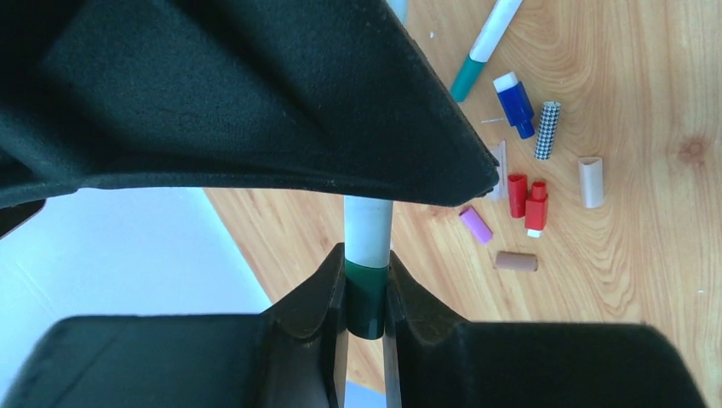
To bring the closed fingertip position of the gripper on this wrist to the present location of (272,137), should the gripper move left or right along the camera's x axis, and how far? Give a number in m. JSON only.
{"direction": "left", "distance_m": 0.018}

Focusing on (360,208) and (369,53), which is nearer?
(369,53)

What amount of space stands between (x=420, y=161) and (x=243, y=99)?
0.119 feet

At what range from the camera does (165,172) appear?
0.224 feet

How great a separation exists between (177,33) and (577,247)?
274 mm

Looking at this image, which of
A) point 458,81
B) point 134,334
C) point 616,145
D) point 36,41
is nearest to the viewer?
point 134,334

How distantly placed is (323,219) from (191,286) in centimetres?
31.4

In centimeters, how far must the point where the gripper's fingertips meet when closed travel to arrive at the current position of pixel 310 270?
37.5

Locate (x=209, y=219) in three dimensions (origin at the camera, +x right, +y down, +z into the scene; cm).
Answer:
(-26.8, 2.0, 62.3)

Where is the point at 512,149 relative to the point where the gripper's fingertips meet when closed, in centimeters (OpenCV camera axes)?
(10.0, -5.8, 10.0)

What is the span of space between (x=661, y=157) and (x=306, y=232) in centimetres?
36.0

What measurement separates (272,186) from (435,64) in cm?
20.9

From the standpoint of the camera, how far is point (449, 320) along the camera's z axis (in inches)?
2.98

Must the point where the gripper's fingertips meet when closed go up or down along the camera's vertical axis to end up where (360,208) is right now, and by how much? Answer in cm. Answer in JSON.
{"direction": "up", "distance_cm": 1.8}

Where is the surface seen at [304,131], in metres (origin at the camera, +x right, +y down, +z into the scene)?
(-0.012, -0.015, 0.071)

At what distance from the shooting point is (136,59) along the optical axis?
62 mm

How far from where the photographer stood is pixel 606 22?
18.5 cm

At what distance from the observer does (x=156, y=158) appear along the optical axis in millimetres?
70

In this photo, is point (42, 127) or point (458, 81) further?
point (458, 81)

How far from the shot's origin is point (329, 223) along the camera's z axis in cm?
42.4

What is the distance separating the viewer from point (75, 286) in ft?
1.610

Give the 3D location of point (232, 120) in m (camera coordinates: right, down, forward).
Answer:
(-0.025, -0.016, 0.069)

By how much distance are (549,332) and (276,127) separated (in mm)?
57

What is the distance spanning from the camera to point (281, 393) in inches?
1.85

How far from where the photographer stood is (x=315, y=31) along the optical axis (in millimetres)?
61

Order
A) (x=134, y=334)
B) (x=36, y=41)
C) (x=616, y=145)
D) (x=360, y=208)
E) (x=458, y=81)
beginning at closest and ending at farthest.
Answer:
(x=134, y=334)
(x=36, y=41)
(x=360, y=208)
(x=616, y=145)
(x=458, y=81)

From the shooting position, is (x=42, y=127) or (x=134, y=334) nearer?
(x=134, y=334)
